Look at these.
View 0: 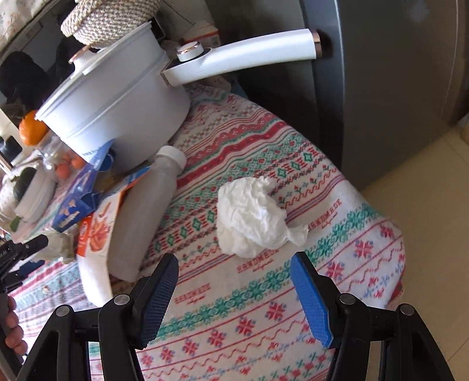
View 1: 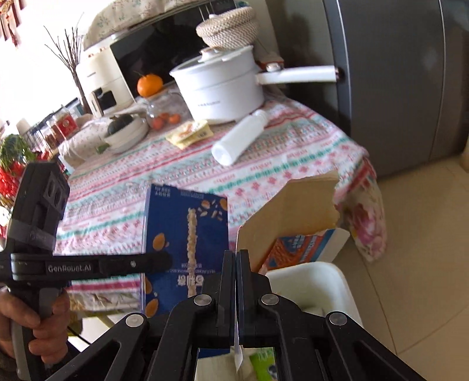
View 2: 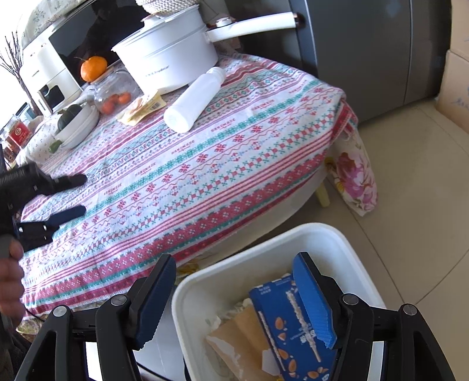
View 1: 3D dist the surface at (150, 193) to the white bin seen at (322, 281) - 263 millimeters
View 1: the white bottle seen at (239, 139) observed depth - 416 millimeters
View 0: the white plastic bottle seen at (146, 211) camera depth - 221 millimeters
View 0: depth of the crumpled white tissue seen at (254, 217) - 168 millimeters
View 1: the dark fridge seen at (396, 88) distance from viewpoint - 412 millimeters
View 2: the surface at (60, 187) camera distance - 187 millimeters
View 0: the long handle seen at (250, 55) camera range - 222 millimeters
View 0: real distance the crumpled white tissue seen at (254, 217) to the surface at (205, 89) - 332 millimeters
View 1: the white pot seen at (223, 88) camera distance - 479 millimeters
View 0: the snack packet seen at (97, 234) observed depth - 195 millimeters
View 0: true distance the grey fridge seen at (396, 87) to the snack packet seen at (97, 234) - 467 millimeters
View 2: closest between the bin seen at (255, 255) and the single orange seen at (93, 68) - The bin
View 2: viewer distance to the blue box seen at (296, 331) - 242 millimeters
